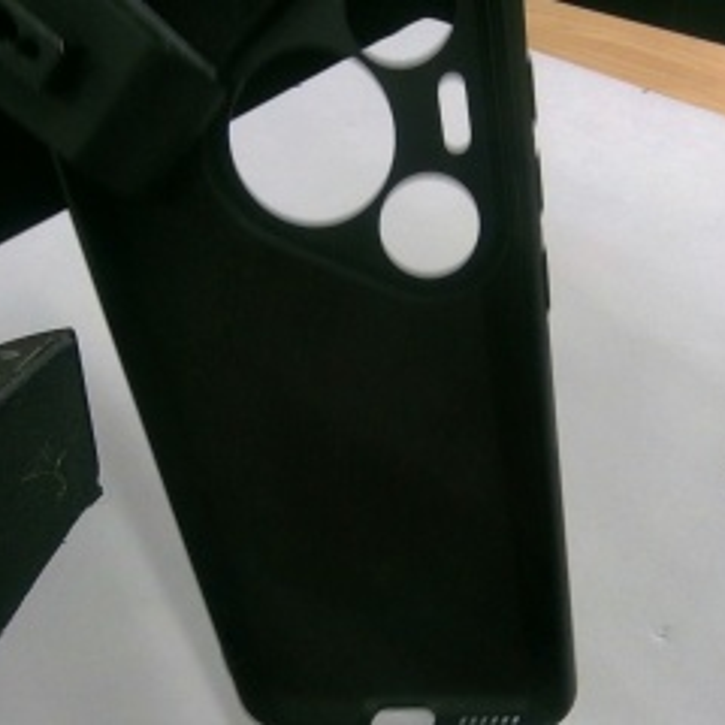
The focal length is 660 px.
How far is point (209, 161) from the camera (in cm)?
11.0
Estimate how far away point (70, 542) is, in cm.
26.3
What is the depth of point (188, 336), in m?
0.12
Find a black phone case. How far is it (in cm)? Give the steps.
Location: (339, 382)
Edges: (131, 383), (546, 352)
Size in the image = √((546 − 131)² + (383 − 352)²) = 416 px
Real size ≈ 7.9 cm
Distance from the camera = focal length × real size ÷ size in the image = 660 × 7.9 ÷ 416 = 12.5 cm
